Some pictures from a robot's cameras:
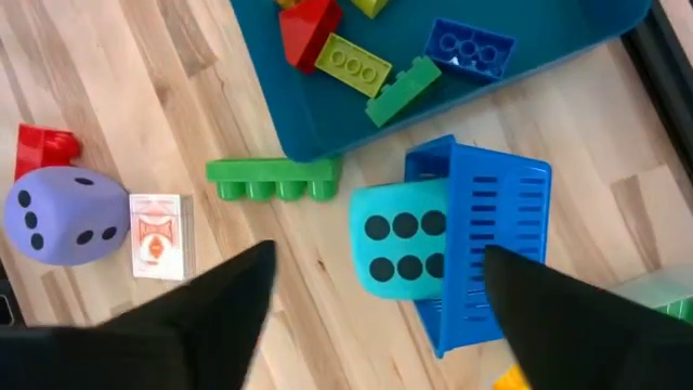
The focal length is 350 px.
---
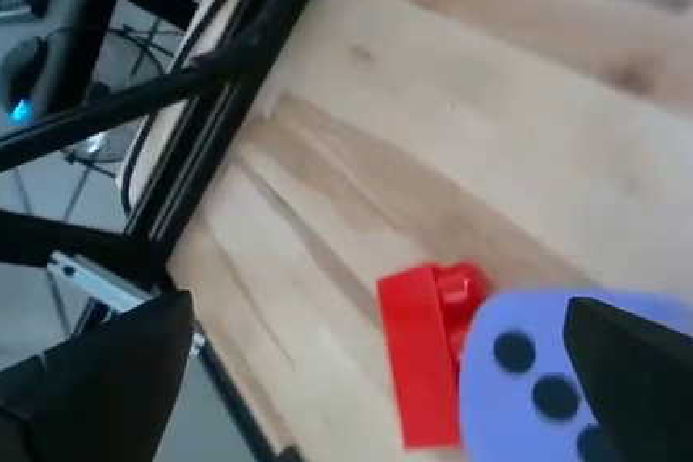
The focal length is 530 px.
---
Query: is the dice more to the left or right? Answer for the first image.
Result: Left.
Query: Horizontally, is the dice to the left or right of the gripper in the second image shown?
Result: Right.
